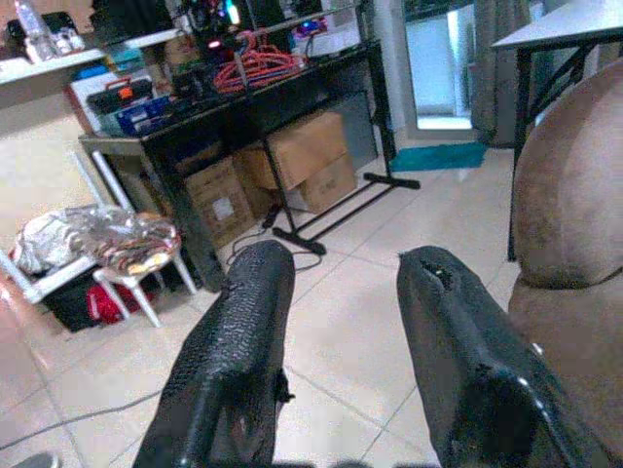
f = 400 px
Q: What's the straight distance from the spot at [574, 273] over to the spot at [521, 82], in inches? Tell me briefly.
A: Around 23.9 inches.
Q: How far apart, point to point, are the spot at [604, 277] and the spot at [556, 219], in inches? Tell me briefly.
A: About 6.6 inches apart.
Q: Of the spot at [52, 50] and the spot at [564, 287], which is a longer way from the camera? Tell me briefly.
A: Farther: the spot at [52, 50]
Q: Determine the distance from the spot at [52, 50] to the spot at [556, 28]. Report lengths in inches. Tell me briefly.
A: Best guess: 77.3 inches.
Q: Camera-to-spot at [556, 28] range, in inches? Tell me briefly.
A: About 42.2 inches.
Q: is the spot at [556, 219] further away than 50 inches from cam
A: No.
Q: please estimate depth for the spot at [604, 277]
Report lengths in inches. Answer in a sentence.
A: That's 29.0 inches.
